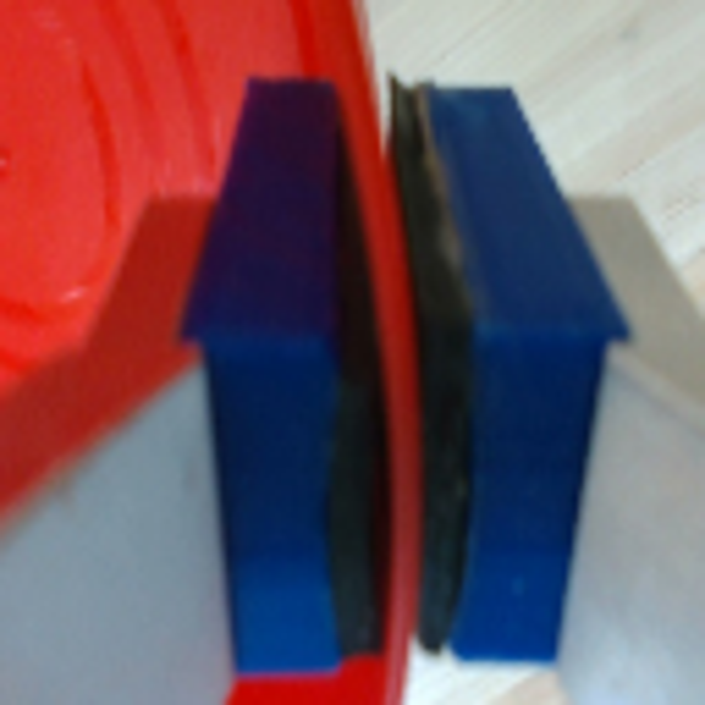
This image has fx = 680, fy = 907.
The distance between the lens and pixel (614, 68) is 8.8 inches.
The distance from the camera to pixel (481, 79) is 8.6 inches.
Measured in 3D, the distance from pixel (592, 123) to pixel (481, 79) is 1.6 inches.
